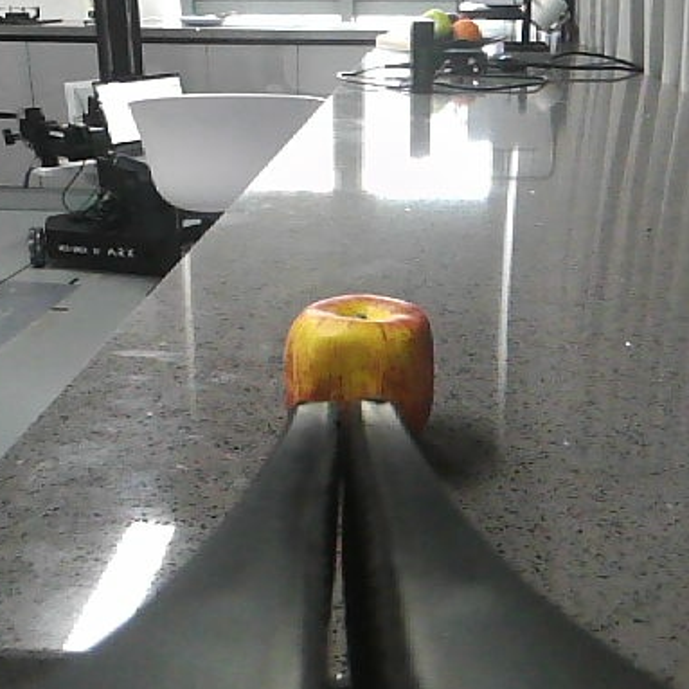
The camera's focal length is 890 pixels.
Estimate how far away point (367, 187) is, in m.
0.89
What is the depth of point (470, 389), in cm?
45.0
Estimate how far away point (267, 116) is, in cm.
236.7
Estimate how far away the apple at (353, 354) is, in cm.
37.8
